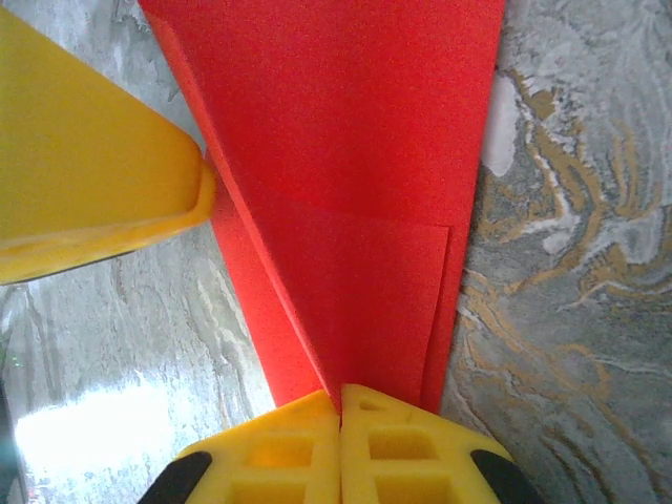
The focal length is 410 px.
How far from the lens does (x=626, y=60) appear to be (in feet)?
0.225

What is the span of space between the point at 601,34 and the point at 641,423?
65mm

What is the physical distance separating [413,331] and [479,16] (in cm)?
6.6

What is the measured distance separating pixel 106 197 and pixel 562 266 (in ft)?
0.261

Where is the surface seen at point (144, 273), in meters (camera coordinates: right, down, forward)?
(-0.081, 0.009, 0.172)

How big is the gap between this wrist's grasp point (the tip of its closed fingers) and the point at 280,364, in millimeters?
26

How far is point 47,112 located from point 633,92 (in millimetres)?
93

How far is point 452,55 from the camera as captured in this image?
0.278 ft

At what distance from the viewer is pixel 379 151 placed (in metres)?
0.092

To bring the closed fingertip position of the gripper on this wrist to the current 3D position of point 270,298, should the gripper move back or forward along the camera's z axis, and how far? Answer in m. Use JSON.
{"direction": "forward", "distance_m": 0.024}

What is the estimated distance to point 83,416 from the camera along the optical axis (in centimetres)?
20.2

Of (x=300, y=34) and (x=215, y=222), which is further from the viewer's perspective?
(x=215, y=222)

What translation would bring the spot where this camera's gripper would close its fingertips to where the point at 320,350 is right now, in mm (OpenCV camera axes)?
(-5, -13, 2)

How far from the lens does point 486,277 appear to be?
81mm

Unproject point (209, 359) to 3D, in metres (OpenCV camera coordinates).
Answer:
(-0.043, 0.036, 0.137)

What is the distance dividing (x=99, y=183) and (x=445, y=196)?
0.064m

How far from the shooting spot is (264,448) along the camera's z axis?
7.1 cm

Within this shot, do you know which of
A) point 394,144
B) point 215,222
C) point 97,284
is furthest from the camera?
point 97,284

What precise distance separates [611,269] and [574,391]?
0.071 feet

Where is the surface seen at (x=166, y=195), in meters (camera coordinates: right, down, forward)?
(-0.033, -0.011, 0.078)

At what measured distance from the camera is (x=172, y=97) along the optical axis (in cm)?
16.7

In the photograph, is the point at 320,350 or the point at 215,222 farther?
the point at 215,222

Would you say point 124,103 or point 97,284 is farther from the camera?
point 97,284

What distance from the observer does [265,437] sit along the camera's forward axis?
0.071 m

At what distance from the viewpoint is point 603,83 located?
0.231 ft

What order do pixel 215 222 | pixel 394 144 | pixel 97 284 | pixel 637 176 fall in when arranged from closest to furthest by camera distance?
1. pixel 637 176
2. pixel 394 144
3. pixel 215 222
4. pixel 97 284

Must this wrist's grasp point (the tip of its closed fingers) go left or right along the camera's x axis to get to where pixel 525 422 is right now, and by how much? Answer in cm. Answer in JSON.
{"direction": "right", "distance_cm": 3.3}
